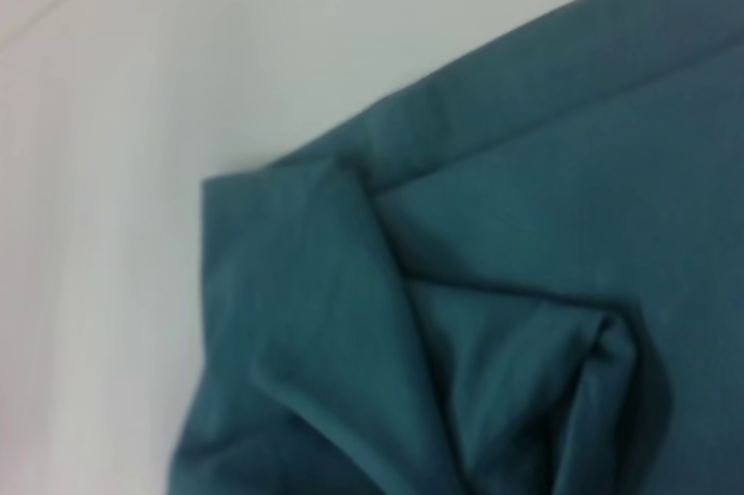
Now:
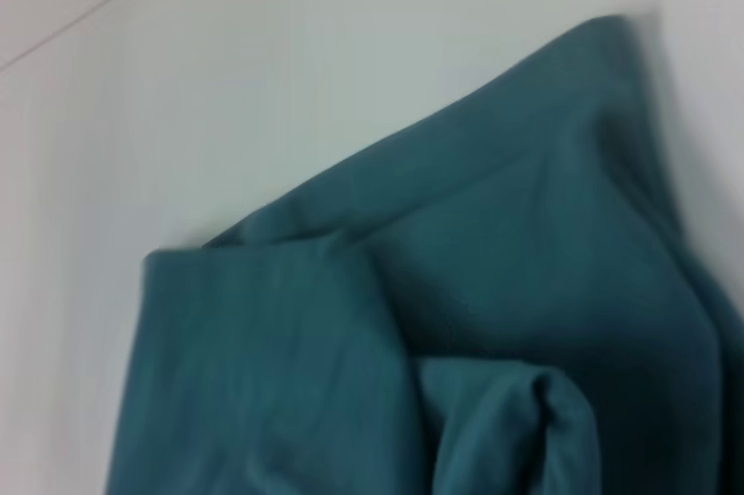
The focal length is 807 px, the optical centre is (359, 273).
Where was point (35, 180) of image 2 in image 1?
[131, 92]
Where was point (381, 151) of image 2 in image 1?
[561, 21]
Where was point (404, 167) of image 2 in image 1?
[594, 38]
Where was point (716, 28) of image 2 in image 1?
out of view
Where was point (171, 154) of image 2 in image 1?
[286, 49]
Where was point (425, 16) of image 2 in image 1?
out of view
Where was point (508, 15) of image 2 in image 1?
out of view
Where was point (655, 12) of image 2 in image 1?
out of view
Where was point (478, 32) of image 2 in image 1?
out of view
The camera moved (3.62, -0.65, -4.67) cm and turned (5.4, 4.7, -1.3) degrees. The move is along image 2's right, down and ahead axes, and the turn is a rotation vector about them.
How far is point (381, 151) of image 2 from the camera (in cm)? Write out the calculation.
Same point in image 1: (561, 21)
Lens distortion: small
Corrected for the turn = (561, 21) rotated by (-5.4, -4.7, 1.3) degrees = (493, 110)
Disparity in x = 493 - 381 = 112 px
Pixels from centre = 493 - 359 = 134 px
Depth = (focal length · move right - pixels from centre · move ahead) / disparity = (807 · 3.62 - 134 · (-4.67)) / 112 = (2921.34 - (-625.78)) / 112 = 3547.12 / 112 = 31.7 cm
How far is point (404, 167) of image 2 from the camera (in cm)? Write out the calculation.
Same point in image 1: (594, 38)
Lens distortion: small
Corrected for the turn = (594, 38) rotated by (-5.4, -4.7, 1.3) degrees = (524, 127)
Disparity in x = 524 - 404 = 120 px
Pixels from centre = 524 - 359 = 165 px
Depth = (focal length · move right - pixels from centre · move ahead) / disparity = (807 · 3.62 - 165 · (-4.67)) / 120 = (2921.34 - (-770.55)) / 120 = 3691.89 / 120 = 30.8 cm
